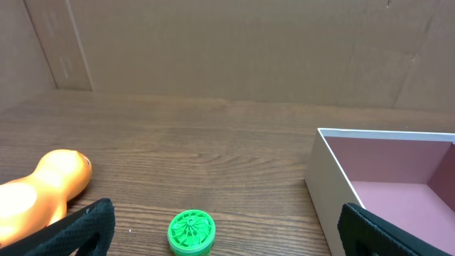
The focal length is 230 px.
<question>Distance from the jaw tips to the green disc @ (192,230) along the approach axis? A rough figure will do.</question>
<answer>10 centimeters.</answer>
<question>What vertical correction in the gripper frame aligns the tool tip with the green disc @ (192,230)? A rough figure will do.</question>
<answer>Down: 13 centimeters.</answer>
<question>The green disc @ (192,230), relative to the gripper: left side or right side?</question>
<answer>Left.</answer>
